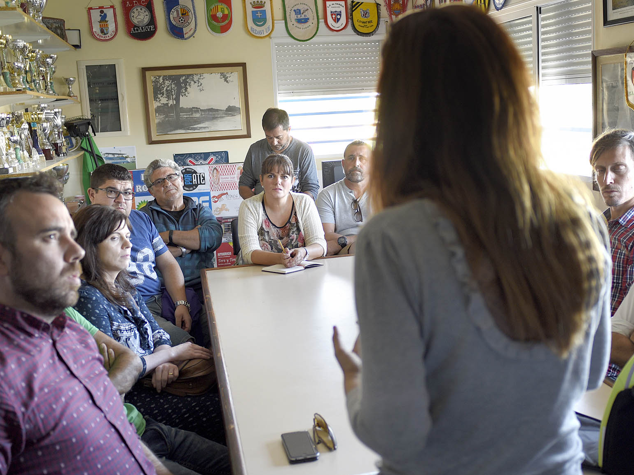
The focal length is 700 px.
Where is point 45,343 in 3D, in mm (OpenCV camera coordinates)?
(-529, 207, 1391)

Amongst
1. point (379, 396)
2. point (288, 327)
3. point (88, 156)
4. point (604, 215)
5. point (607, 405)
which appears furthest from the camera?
point (88, 156)

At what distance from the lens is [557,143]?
14.8 ft

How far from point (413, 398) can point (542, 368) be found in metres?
0.19

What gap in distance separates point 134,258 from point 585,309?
8.92 feet

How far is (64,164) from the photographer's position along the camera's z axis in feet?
17.2

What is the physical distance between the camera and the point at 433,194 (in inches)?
34.2

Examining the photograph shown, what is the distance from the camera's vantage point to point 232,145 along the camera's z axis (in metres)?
6.55

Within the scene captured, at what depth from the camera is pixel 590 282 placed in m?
0.90

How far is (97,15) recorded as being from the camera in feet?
20.2

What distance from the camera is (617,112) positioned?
3.70 metres

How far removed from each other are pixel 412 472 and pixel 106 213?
1919mm

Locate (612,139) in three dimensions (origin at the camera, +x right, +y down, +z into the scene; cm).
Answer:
(111, -37, 262)

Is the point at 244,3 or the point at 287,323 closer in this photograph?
the point at 287,323

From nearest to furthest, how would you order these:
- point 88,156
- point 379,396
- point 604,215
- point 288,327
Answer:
point 379,396
point 288,327
point 604,215
point 88,156

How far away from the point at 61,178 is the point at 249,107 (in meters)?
2.19

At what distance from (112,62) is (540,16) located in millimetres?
3658

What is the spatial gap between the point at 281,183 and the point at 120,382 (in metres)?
1.71

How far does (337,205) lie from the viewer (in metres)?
4.23

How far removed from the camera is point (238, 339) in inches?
95.5

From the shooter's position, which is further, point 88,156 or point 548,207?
point 88,156

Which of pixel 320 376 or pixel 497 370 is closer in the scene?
pixel 497 370

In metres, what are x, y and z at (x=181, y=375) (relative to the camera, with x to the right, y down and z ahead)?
(-0.48, 0.49, 2.50)
